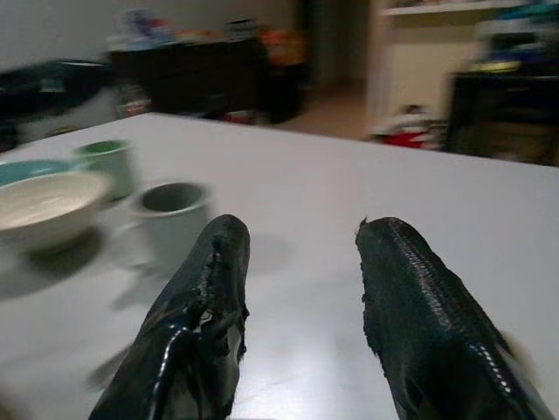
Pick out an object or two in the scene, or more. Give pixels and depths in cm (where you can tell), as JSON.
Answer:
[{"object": "white bowl", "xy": [39, 206], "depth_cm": 46.6}, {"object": "mug", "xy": [170, 202]}, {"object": "teal plate", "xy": [23, 171]}, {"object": "green cup", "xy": [109, 162], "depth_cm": 51.8}]

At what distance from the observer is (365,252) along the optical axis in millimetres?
89

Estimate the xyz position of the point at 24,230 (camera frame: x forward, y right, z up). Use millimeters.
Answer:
(348, -250, -24)

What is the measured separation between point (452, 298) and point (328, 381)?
0.758 ft

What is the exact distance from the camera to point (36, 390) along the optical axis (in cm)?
27.6

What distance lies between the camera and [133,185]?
575 mm

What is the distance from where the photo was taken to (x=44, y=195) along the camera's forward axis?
0.470 meters

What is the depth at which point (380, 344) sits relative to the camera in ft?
0.247

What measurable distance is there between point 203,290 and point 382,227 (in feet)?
0.153

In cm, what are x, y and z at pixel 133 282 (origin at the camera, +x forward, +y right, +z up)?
(38.1, -15.7, -8.1)

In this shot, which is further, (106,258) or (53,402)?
(106,258)

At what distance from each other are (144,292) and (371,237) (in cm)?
33.1

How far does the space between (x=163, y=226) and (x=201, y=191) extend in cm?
6.2

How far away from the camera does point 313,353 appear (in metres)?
0.286

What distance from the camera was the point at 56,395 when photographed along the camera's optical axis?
0.270 m

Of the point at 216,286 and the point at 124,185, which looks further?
the point at 124,185

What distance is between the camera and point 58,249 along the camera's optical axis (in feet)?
1.343

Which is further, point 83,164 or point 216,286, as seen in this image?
point 83,164
